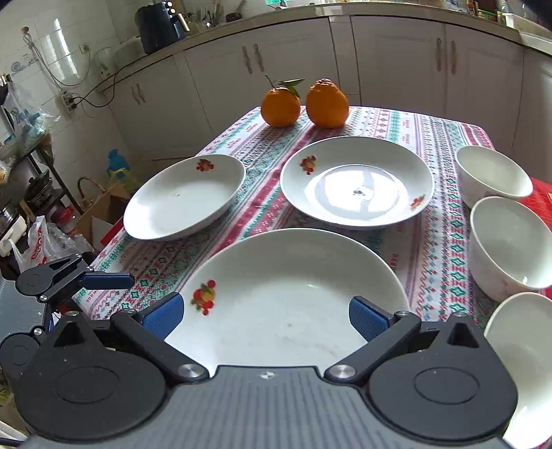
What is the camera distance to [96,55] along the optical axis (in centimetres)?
116.7

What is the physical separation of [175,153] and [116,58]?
0.860 meters

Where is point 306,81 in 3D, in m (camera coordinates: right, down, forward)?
(0.173, -0.682, 0.974)

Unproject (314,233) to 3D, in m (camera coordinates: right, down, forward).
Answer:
(0.042, -0.003, 0.224)

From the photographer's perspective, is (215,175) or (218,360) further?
(215,175)

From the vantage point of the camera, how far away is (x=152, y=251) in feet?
1.004

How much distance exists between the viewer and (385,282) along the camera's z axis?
0.581 ft

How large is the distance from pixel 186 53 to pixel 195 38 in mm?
108

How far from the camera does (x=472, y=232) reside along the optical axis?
6.30 inches

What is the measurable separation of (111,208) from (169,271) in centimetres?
97.5

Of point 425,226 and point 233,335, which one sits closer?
point 233,335

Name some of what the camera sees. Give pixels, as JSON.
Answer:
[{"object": "shelf", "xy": [43, 209]}]

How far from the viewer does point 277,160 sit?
39.3 cm

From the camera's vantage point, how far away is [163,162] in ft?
5.608

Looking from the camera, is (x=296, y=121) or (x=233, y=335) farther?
(x=296, y=121)

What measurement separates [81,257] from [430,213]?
0.384m

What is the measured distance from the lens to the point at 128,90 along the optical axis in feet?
4.299

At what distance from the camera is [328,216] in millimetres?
274
